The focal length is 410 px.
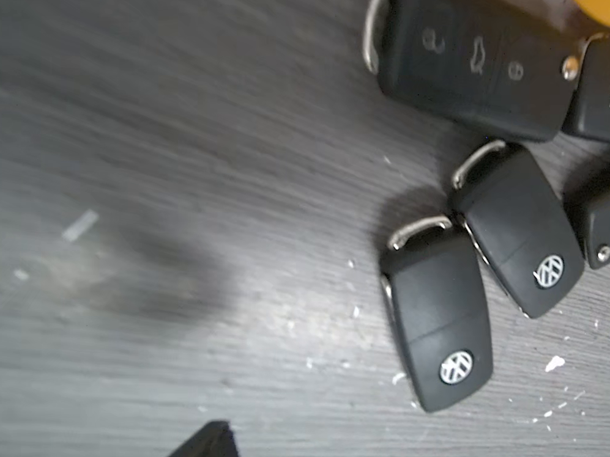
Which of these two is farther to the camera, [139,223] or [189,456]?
[139,223]

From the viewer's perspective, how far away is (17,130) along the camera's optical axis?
0.112 m

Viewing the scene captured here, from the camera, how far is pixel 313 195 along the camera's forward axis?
0.416 ft

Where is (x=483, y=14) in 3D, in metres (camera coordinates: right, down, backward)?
(0.048, -0.055, -0.102)

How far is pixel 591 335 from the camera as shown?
0.170 meters

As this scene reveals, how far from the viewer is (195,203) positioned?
122 mm

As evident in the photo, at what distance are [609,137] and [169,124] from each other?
0.136 m

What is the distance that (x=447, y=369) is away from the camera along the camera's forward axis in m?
0.137

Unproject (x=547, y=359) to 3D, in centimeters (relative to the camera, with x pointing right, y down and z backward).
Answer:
(11.1, 5.8, -16.9)

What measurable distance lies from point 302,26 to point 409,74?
0.101 ft

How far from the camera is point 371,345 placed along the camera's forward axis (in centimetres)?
14.8

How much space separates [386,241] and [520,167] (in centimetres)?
5.0

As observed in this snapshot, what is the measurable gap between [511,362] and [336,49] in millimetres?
140

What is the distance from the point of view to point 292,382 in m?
0.146

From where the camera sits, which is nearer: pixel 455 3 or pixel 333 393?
pixel 455 3

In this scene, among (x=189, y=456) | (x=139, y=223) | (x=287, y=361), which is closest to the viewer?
(x=189, y=456)

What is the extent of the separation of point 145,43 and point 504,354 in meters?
0.161

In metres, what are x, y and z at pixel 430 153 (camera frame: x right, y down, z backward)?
(0.041, -0.023, -0.129)

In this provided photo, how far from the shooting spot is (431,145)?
0.128 meters

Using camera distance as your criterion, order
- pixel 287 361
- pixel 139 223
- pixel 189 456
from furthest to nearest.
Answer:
pixel 287 361 → pixel 139 223 → pixel 189 456

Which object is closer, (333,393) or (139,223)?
(139,223)

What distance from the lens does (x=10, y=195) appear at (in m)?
0.116

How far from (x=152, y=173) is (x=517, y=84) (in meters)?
0.102
